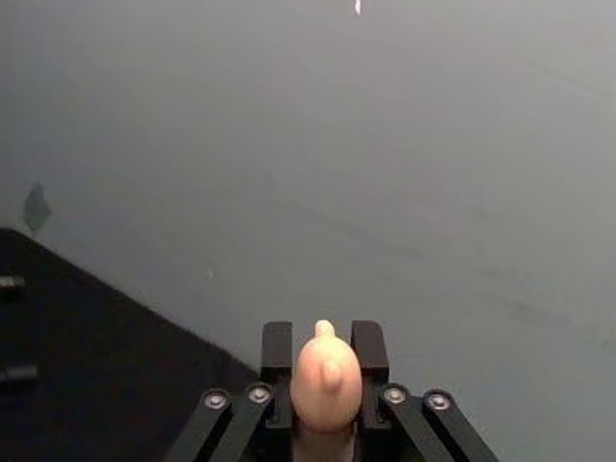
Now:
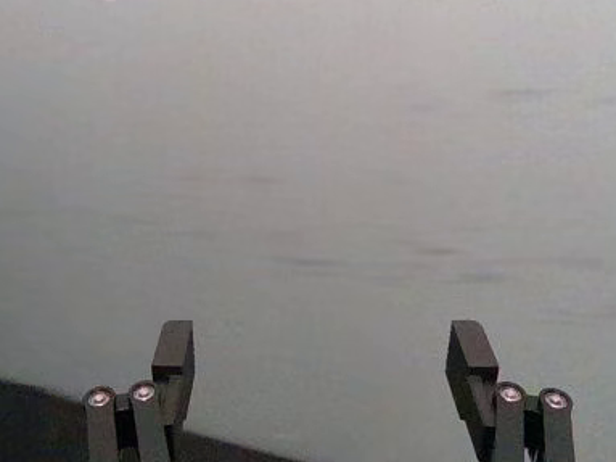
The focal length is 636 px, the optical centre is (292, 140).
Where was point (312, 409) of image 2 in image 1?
[495, 450]
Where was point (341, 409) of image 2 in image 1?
[527, 459]
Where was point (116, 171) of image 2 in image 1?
[342, 176]
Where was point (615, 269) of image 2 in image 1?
out of view
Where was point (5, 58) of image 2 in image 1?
[257, 53]
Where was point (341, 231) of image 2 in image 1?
[565, 285]
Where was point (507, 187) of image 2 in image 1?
out of view
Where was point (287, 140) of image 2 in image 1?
[524, 183]
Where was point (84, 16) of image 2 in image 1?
[339, 27]
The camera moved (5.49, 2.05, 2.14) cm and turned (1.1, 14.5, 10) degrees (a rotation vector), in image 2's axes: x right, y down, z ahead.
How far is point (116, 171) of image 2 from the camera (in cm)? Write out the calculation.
Same point in image 1: (342, 176)
Lens distortion: small
Without the rotation = (342, 176) rotated by (-1.1, -14.5, -10) degrees = (187, 194)
Parallax in x = 187 - 116 = 71 px
Pixels from centre = 187 - 292 = -105 px
Depth = (focal length * move right - pixels from centre * move ahead) / parallax = (636 * 5.49 - (-105) * 2.14) / 71 = (3491.64 - (-224.7)) / 71 = 3716.34 / 71 = 52.3 cm
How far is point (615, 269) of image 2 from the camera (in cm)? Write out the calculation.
Same point in image 1: out of view, so can't triangulate
Depth ≈ 38.3 cm
